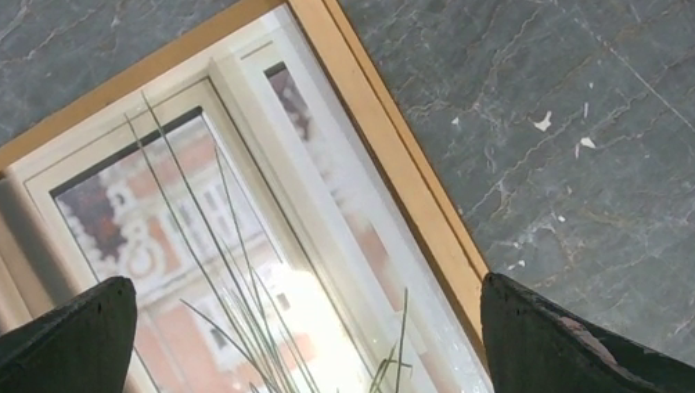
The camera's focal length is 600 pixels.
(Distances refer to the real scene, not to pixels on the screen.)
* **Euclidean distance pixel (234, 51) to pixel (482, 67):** 13.4 centimeters.
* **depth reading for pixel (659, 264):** 32.6 centimeters.
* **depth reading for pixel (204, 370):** 33.0 centimeters.
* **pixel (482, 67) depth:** 32.5 centimeters.
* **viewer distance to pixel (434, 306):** 32.7 centimeters.
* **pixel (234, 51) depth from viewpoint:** 32.6 centimeters.
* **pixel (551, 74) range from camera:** 32.5 centimeters.
